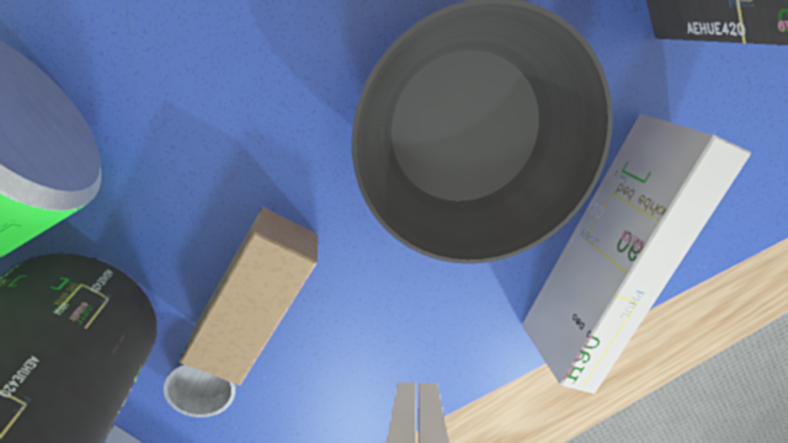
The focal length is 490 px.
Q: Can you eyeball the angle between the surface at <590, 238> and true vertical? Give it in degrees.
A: about 0°
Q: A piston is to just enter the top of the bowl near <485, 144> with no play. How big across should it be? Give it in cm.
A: about 9.2 centimetres
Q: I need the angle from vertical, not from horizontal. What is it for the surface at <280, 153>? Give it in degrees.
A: about 90°
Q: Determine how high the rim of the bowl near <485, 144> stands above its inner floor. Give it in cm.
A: about 2.5 centimetres
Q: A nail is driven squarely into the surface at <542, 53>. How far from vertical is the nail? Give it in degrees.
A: about 57°
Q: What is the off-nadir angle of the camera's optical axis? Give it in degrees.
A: about 23°
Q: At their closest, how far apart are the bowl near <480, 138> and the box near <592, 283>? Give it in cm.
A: about 2.5 centimetres
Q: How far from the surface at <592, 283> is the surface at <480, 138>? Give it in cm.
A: about 7.8 centimetres
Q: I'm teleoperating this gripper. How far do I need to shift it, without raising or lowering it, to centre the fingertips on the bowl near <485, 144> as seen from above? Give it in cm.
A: about 7.3 centimetres
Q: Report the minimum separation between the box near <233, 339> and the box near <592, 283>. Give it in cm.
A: about 11.3 centimetres
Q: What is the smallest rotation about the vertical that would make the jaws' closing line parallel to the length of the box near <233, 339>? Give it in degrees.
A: about 57°
